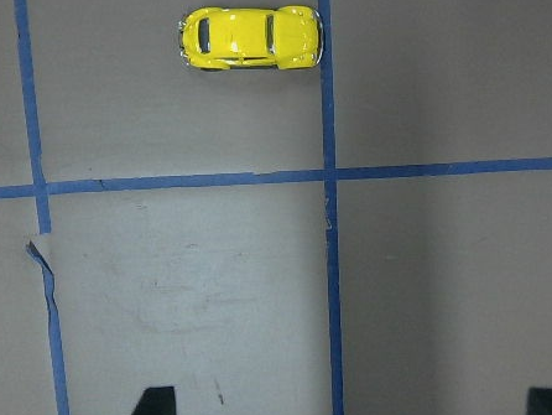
Less than 70 cm between the lens and the spot at (369, 39)? (yes/no)
Yes
How far away does the spot at (11, 105) sit from the point where this was shot? (Unit: cm)
47.0 cm from the camera.
Along the viewing direction, how far away is the spot at (517, 51)? (Unit: cm)
Roughly 45.5 cm.
Judging from the image, how far is the spot at (131, 340) from the spot at (11, 105)? (Unit: cm)
Around 21.7 cm.
Depth to the spot at (508, 325), please. (Unit: cm)
Roughly 49.4 cm.
